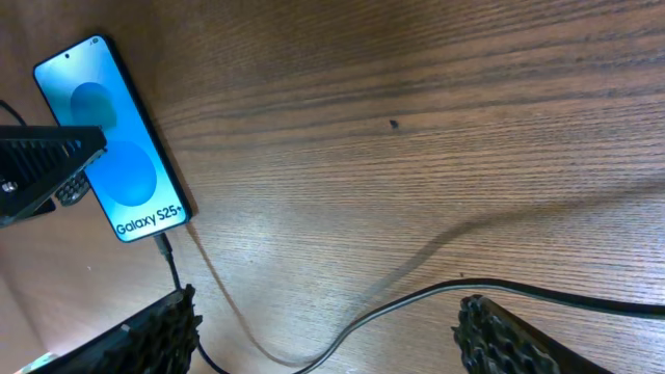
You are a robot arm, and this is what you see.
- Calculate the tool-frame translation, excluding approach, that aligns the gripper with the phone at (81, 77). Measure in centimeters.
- It's 20.0 centimeters to the left and 3.9 centimeters up in the gripper's frame.
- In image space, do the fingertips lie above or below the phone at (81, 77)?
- The fingertips appear below the phone at (81, 77) in the shot.
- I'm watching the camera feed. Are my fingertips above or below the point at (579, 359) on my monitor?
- The fingertips appear above the point at (579, 359) in the camera image.
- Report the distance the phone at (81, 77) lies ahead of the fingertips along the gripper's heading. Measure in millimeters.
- Around 206 millimeters to go.
